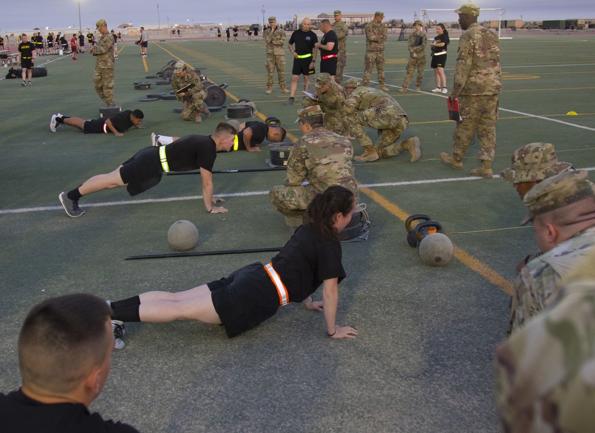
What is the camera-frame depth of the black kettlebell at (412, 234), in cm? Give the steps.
Edge pixels: (426, 214), (408, 244)
Actual size across the view ~ 37.1 cm
Size in pixels = sqrt((426 - 408)**2 + (244 - 214)**2) = 35 px
Focal length ~ 550 px
Distance = focal length * actual size / size in pixels = 550 * 37.1 / 35 = 583.0 cm
